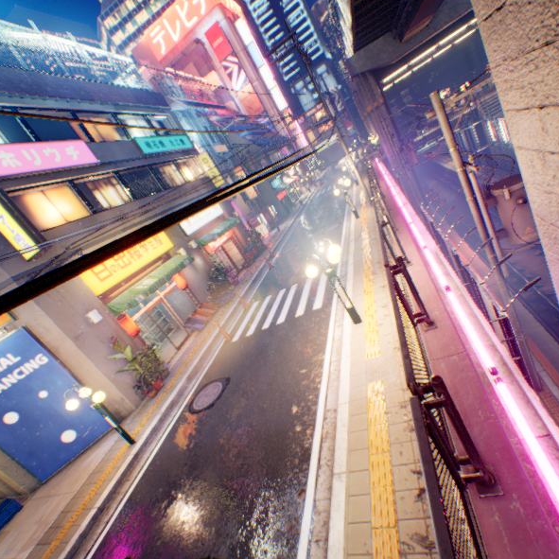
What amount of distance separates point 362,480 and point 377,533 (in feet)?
2.34

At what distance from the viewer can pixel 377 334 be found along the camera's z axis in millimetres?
7076

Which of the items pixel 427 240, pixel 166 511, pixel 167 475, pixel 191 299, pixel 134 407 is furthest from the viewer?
pixel 191 299

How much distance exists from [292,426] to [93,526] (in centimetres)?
532

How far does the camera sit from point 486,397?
10.9 feet

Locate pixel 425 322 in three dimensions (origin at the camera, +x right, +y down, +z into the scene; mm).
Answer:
(2345, 691, 4811)

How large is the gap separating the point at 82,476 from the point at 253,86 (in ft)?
178

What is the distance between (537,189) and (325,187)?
39.0 metres

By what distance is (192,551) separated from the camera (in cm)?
504

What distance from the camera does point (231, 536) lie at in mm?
4902

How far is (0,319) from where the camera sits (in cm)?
905

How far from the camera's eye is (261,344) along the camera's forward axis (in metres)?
10.4

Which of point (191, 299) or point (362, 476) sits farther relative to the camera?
point (191, 299)

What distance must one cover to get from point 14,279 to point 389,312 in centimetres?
1101

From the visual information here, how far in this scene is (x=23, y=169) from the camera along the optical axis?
10.8m

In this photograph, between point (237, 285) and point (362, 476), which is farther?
point (237, 285)

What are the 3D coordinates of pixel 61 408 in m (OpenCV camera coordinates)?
(-7.02, 4.16, 9.74)

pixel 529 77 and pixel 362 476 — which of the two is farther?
pixel 362 476

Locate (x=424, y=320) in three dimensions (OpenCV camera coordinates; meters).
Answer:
(2.29, 0.65, 4.73)

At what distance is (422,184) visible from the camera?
43.5 metres

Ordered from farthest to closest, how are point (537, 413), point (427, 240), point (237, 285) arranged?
point (237, 285), point (427, 240), point (537, 413)

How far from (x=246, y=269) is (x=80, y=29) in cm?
7937

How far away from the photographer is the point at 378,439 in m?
4.74
